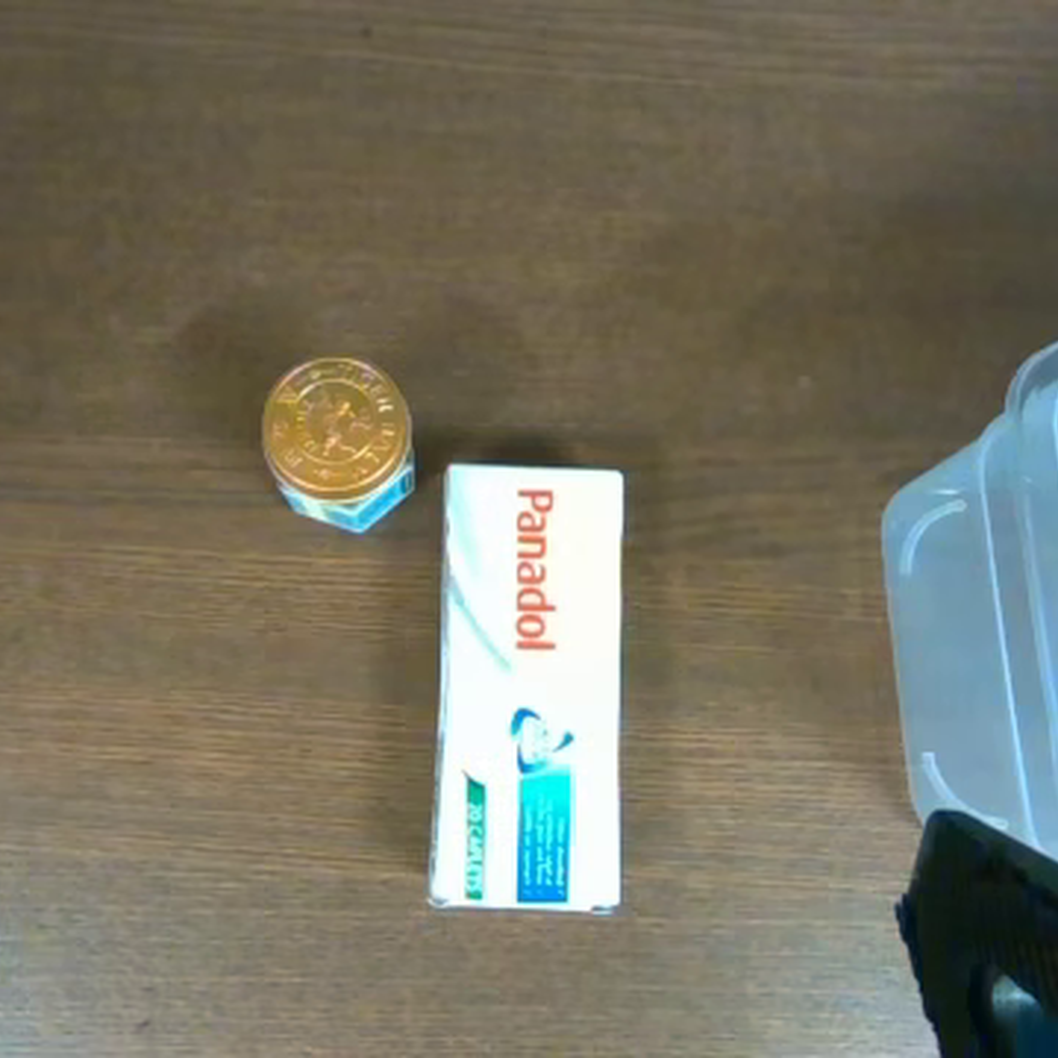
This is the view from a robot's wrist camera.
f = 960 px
Q1. Estimate the distance from the camera to the white Panadol box seen at (x=527, y=812).
A1. About 10.0in.

Q2. Can you estimate how long the white Panadol box seen at (x=527, y=812) is?
A2. Somewhere around 4.7in.

Q3. What's the minimum gripper opening that fits around the gold lid seen at (x=339, y=427)?
A3. That'd be about 1.5in.

